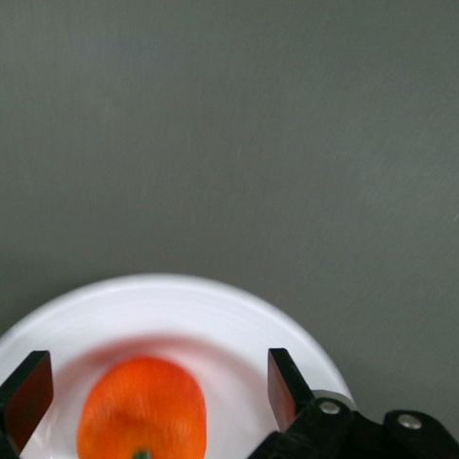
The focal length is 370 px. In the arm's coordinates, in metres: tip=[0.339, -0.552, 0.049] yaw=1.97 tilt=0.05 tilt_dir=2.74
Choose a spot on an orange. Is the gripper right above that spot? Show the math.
Orange: at (144, 410)
Spot straight below the gripper: (163, 349)
Offset right in the image ~ -0.008 m
Offset up in the image ~ -0.016 m
Image right, in the arm's axes = (cos(yaw), sin(yaw)) = (cos(1.97), sin(1.97)) = (-0.389, 0.921)
Image up, in the arm's axes = (-sin(yaw), cos(yaw)) = (-0.921, -0.389)
Move = offset right * image right + offset up * image up = -0.008 * (-0.389, 0.921) + (-0.016) * (-0.921, -0.389) = (0.018, -0.001) m
New position = tip + move = (0.339, -0.552) + (0.018, -0.001) = (0.357, -0.553) m
Length of the move = sqrt(0.018**2 + (-0.001)**2) = 0.018 m
Lined up (within 0.02 m)? 0.018 < 0.02, so yes
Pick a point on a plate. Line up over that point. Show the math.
Plate: at (197, 322)
Spot straight below the gripper: (163, 349)
Offset right in the image ~ 0.017 m
Offset up in the image ~ 0.015 m
Image right, in the arm's axes = (cos(yaw), sin(yaw)) = (cos(1.97), sin(1.97)) = (-0.389, 0.921)
Image up, in the arm's axes = (-sin(yaw), cos(yaw)) = (-0.921, -0.389)
Move = offset right * image right + offset up * image up = 0.017 * (-0.389, 0.921) + 0.015 * (-0.921, -0.389) = (-0.020, 0.010) m
New position = tip + move = (0.339, -0.552) + (-0.020, 0.010) = (0.319, -0.542) m
Length of the move = sqrt((-0.020)**2 + 0.010**2) = 0.022 m
Lined up already (within 0.02 m)? 0.022 >= 0.02, so no
